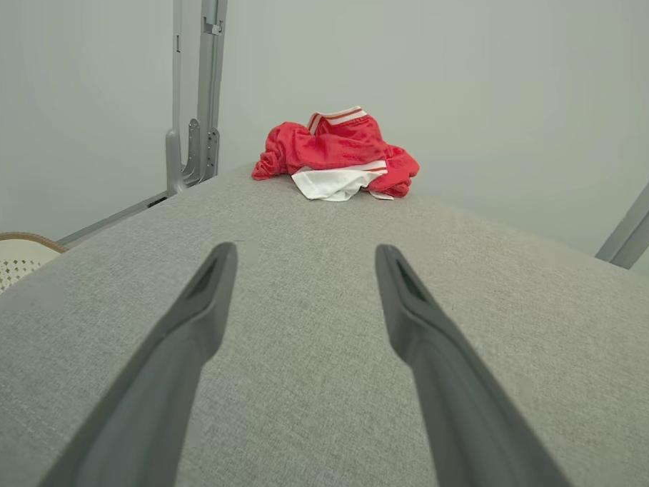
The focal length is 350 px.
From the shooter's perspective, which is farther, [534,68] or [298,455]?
[534,68]

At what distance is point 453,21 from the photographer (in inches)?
26.28

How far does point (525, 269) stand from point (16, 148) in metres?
0.75

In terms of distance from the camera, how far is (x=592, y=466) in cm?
22.1

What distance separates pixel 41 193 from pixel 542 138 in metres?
0.95

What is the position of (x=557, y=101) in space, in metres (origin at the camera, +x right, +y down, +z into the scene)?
(0.429, -0.264, 0.668)

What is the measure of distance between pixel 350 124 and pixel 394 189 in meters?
0.11

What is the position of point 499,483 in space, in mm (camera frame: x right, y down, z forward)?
(26, 35, 53)

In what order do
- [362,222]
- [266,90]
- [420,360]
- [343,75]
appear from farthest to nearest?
[266,90]
[343,75]
[362,222]
[420,360]

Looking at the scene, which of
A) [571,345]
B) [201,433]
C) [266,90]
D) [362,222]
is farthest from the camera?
[266,90]

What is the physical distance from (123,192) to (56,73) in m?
0.30

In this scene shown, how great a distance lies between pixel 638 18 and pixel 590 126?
0.18 metres

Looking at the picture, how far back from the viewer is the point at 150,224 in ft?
1.11

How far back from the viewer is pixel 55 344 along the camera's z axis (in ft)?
0.71

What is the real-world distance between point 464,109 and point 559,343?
0.56 m

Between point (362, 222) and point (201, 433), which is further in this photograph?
point (362, 222)

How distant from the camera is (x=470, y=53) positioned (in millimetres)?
682

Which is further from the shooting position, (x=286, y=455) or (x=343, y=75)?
(x=343, y=75)

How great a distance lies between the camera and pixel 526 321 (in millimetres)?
314

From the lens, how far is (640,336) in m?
0.33

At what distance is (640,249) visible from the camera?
0.73m

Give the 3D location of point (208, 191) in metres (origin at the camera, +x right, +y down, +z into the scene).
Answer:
(-0.142, -0.065, 0.417)

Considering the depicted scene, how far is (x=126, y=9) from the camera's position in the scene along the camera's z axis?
0.60 m
